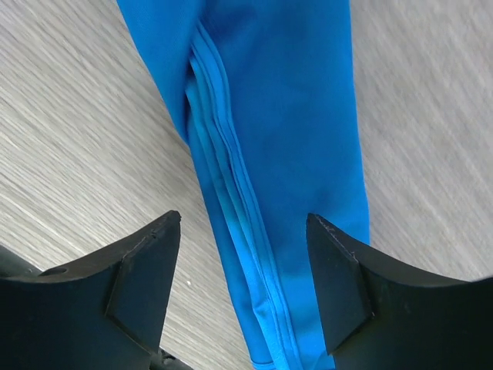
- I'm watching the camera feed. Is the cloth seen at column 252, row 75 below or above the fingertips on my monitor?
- The cloth seen at column 252, row 75 appears above the fingertips in the picture.
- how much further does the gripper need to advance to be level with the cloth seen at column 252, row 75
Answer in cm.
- About 3.6cm, forward only.
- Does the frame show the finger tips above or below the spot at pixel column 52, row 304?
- The finger tips appear above the spot at pixel column 52, row 304 in the frame.
